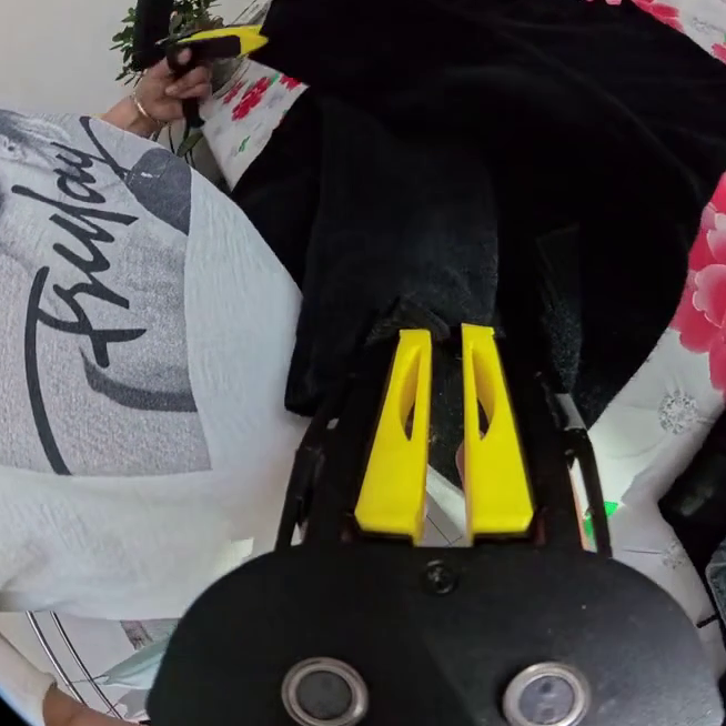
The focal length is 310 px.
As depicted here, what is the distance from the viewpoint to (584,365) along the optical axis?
0.553 feet

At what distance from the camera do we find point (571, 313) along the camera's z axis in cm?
16.5

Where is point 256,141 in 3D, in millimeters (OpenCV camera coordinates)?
(-217, -399, 483)

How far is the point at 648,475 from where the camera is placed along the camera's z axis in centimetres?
15.9

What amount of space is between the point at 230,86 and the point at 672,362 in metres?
1.086

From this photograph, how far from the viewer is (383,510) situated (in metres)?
0.064

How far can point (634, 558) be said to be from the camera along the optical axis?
0.156 meters

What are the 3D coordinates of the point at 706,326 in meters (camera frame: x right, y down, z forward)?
(0.244, -0.021, 0.132)

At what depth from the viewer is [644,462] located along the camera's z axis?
16.2 centimetres

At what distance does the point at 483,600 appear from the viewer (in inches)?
1.61

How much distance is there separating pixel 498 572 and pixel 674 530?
0.806ft

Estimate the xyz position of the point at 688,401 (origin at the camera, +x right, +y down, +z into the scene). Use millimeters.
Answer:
(230, 34, 142)

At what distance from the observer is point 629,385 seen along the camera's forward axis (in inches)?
6.77

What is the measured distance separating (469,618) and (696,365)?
0.802 feet

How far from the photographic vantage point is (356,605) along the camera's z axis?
4.5 cm

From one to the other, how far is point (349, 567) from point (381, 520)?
15 mm
